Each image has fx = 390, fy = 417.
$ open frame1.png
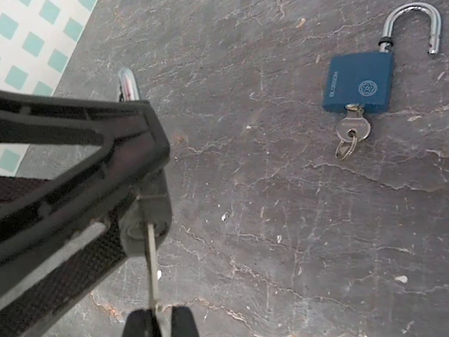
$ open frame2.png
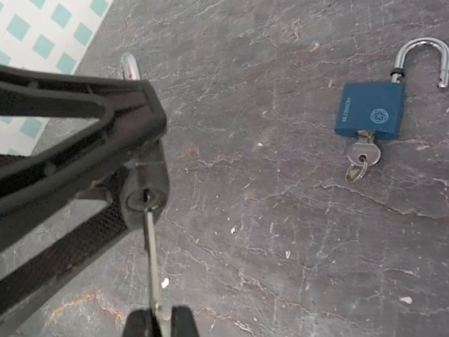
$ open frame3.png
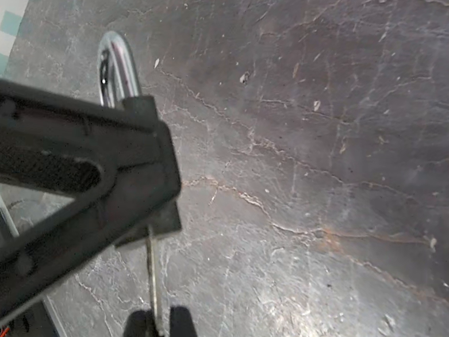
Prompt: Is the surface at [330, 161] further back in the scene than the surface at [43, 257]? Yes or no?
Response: Yes.

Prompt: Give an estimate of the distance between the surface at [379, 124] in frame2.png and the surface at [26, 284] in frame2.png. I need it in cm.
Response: 23.2

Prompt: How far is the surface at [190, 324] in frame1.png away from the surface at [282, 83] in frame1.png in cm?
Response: 24.5

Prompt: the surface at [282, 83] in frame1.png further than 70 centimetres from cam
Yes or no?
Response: No.

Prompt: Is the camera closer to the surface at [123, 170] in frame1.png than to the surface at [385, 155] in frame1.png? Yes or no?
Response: Yes.

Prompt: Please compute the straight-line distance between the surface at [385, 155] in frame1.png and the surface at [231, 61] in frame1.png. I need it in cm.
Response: 15.8

